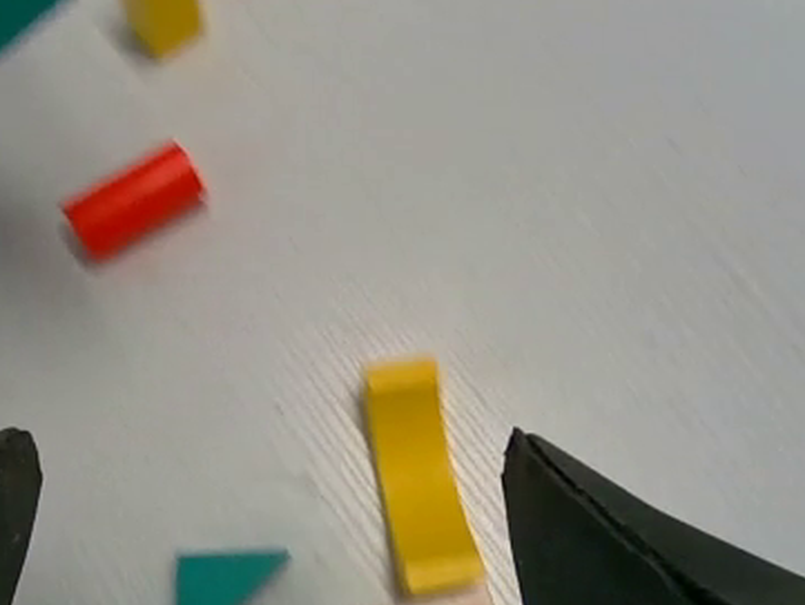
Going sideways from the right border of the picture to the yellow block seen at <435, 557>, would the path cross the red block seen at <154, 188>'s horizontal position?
no
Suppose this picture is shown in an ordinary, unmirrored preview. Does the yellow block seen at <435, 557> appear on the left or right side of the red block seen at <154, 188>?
right
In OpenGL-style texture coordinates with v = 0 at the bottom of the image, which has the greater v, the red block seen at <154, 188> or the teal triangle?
the red block
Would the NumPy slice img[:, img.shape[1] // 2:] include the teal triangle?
no
